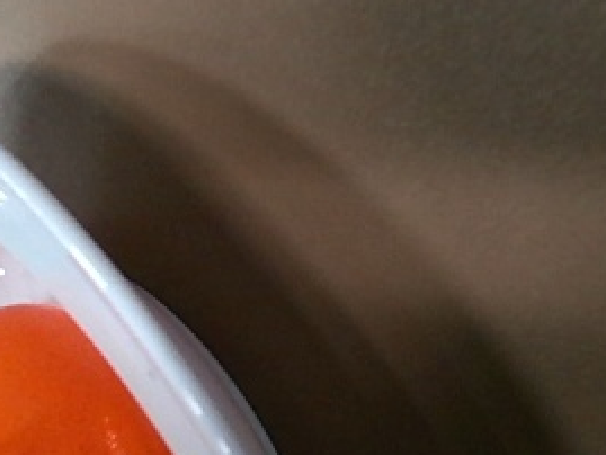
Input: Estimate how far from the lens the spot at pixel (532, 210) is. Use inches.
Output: The depth is 4.1 in.
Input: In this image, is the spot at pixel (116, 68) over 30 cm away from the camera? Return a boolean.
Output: false
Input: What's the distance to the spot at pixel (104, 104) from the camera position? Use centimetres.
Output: The depth is 16.7 cm.
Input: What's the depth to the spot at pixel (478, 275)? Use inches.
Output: The depth is 4.5 in.
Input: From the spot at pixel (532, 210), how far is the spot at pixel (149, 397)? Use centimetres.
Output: Around 5.4 cm.
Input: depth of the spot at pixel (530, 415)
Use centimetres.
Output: Its depth is about 11.7 cm.
